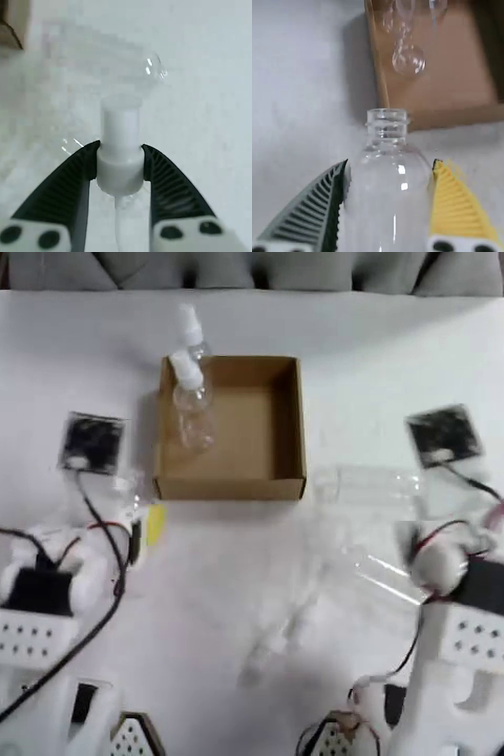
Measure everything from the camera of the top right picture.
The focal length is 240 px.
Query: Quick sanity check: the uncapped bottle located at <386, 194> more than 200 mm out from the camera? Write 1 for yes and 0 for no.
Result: 0
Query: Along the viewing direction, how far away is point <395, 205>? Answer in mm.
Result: 102 mm
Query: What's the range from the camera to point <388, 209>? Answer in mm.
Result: 102 mm
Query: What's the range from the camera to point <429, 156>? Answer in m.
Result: 0.226 m
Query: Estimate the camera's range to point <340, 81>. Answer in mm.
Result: 250 mm
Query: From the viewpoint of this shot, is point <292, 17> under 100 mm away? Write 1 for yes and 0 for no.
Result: 0
